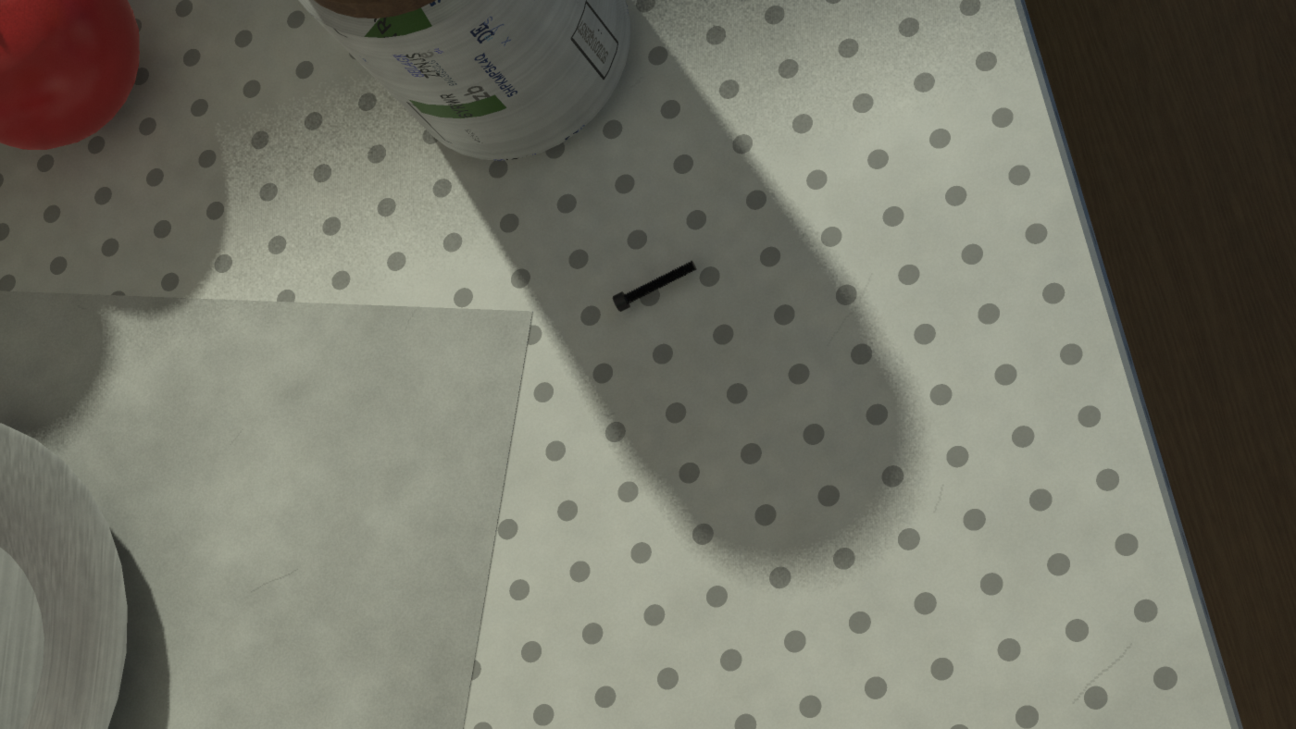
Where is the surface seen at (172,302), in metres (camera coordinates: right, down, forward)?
(-0.176, -0.023, 0.956)

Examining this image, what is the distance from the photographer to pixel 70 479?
92.7 centimetres

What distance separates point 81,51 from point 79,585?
194mm

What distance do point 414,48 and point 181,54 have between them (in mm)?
185

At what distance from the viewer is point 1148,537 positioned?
0.813 meters

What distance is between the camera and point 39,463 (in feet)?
3.066

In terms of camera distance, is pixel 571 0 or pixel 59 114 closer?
pixel 571 0

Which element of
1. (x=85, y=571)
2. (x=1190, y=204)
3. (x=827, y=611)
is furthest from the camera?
(x=1190, y=204)

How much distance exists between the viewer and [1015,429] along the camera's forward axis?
838 millimetres

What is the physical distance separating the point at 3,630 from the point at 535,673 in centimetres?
20.5

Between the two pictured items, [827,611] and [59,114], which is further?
[59,114]

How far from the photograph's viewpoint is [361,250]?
938 millimetres

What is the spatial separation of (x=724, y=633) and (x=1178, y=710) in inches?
5.88

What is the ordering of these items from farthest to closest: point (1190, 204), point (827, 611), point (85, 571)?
point (1190, 204)
point (85, 571)
point (827, 611)

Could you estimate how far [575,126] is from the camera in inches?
35.97

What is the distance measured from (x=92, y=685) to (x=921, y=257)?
32.3cm

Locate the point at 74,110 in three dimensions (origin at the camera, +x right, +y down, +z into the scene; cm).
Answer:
(-21.0, -9.3, 94.8)

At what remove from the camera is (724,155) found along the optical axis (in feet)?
2.962

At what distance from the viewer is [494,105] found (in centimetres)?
88.2

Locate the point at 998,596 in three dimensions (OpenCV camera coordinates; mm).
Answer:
(111, 74, 822)

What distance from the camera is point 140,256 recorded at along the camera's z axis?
0.968 m

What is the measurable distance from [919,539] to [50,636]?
0.315 metres
